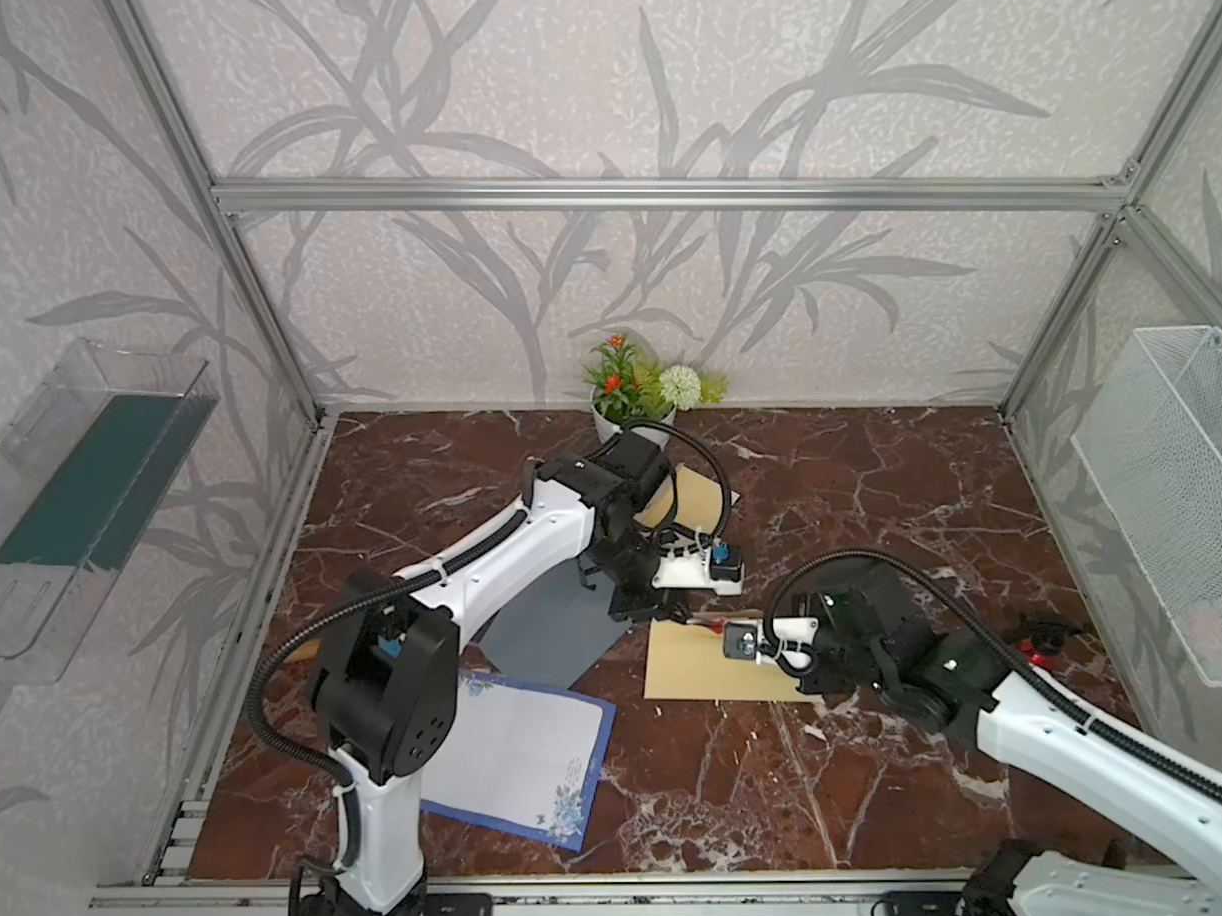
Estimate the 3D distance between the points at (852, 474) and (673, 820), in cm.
58.6
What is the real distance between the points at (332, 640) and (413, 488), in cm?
63.6
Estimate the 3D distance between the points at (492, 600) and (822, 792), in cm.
50.8
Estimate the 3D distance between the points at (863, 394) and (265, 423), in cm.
97.8
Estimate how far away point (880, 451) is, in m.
1.18
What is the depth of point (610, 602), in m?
0.78
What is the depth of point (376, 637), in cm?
55.2
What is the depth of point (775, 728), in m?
0.89
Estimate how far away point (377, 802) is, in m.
0.55
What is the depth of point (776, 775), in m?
0.85
